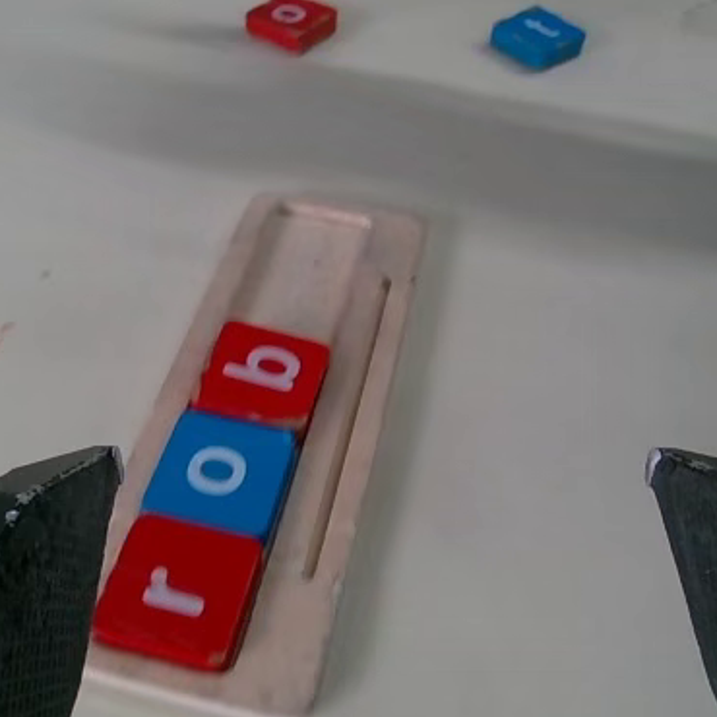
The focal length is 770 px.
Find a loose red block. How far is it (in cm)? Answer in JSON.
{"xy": [289, 20], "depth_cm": 31.3}
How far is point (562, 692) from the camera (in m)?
0.166
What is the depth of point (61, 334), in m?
0.213
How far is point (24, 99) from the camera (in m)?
0.279
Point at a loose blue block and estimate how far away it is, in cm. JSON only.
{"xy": [537, 39], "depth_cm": 31.9}
